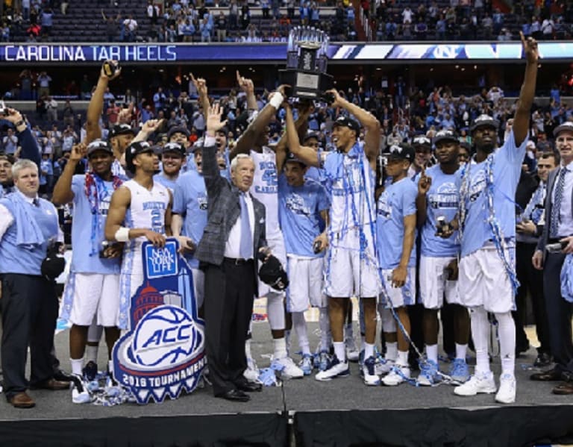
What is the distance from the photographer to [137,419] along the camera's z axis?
481 centimetres

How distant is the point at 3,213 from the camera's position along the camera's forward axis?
557cm

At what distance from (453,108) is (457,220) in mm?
19082

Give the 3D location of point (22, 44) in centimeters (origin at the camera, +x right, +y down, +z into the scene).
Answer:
(-959, -651, 2711)

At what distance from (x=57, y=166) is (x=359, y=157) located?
1469 cm

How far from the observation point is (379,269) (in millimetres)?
6039

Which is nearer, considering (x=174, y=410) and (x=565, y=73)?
(x=174, y=410)

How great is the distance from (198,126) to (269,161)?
15979mm

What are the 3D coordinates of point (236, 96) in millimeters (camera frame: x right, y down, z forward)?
(-1662, -4248, 24969)

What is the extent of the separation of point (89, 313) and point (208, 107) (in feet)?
6.03

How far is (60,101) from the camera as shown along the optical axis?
27.1m

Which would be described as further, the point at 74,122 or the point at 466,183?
the point at 74,122

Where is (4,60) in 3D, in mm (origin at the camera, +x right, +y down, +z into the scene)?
(-10309, -5965, 27219)

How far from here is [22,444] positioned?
4.76m

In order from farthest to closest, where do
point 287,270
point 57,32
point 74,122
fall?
point 57,32
point 74,122
point 287,270

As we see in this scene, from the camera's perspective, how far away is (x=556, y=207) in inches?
233

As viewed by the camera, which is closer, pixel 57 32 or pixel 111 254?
pixel 111 254

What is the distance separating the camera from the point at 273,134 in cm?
1969

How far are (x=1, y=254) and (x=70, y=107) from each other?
19901 millimetres

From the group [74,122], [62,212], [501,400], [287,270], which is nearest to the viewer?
[501,400]

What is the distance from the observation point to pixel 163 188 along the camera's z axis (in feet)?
19.6

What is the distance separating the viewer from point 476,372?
5.66 meters

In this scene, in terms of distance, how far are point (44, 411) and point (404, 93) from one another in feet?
82.4
